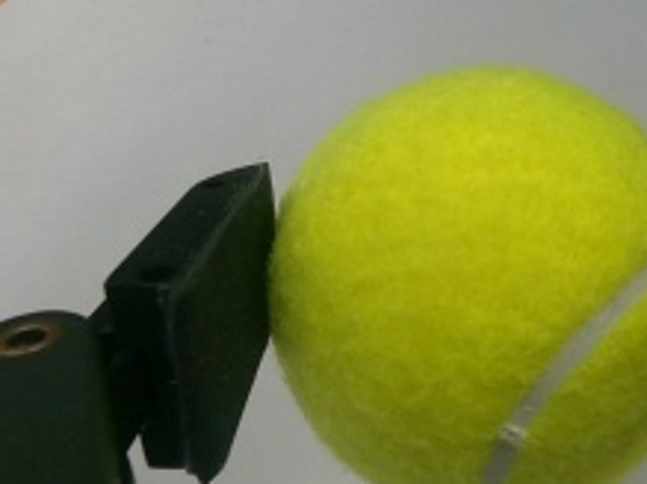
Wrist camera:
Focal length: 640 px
**Question:** how far away is the ball @ [488, 290] from the camera in this shot
**Answer:** Roughly 6.1 cm from the viewpoint.

**Question:** From this vantage point, how far off is the point at [282, 453]?
**Answer:** It's 19.7 cm away.

**Question:** The point at [465, 435] is how far from the camera?
**Answer:** Close to 6.5 cm.

**Question:** Along the viewing direction, how far away is the point at [506, 476]?
**Answer:** About 6.7 cm from the camera.

**Question:** Tell me how far into the scene the point at [483, 299] sits, measured from the camera.
**Answer:** It's about 6.1 cm away.

**Question:** If I'm looking through this camera, how far away is the point at [350, 334]?
**Answer:** It's 6.9 cm away.

